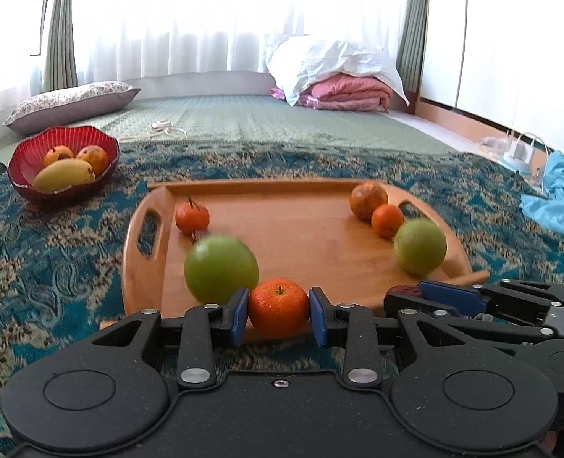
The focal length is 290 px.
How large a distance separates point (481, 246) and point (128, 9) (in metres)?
1.869

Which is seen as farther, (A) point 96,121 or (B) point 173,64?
(B) point 173,64

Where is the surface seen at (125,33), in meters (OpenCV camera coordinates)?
(-0.895, -1.111, 1.151)

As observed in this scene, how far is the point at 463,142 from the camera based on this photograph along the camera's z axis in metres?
1.073

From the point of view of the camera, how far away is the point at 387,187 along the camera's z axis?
1.375 ft

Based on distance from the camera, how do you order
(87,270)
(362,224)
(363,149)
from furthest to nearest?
(363,149)
(362,224)
(87,270)

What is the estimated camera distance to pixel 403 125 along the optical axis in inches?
45.80

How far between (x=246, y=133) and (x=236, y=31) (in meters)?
1.039

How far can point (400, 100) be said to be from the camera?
1625 mm

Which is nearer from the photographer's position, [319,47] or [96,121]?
[96,121]

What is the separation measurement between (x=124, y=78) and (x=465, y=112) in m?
1.920

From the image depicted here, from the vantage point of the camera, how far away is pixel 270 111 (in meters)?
1.120

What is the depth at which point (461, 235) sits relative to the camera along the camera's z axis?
0.364 metres

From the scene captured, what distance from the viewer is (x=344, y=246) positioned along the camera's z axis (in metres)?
0.312

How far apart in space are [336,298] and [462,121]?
148.1 centimetres

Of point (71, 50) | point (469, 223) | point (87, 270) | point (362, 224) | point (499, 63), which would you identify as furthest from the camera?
point (71, 50)

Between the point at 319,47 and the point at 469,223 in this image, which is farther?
the point at 319,47

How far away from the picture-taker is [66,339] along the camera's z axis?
0.556ft

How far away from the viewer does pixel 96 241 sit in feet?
0.928

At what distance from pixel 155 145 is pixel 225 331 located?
602 mm

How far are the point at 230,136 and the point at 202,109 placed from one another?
52.6 centimetres

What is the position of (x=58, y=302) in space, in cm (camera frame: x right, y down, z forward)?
(-21.0, 7.0, 20.0)

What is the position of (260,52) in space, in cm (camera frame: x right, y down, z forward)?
(-12.2, -100.8, 140.9)
